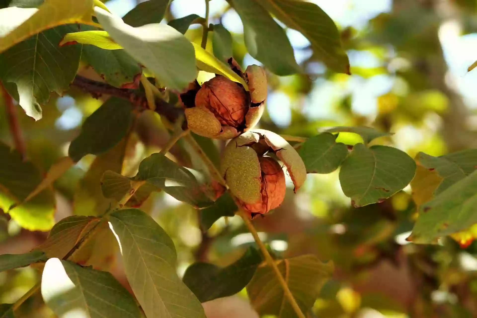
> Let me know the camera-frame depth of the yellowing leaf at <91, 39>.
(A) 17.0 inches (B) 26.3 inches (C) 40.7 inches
A
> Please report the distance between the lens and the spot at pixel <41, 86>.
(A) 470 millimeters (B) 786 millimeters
A
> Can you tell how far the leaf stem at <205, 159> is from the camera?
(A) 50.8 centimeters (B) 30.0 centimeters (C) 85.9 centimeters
A
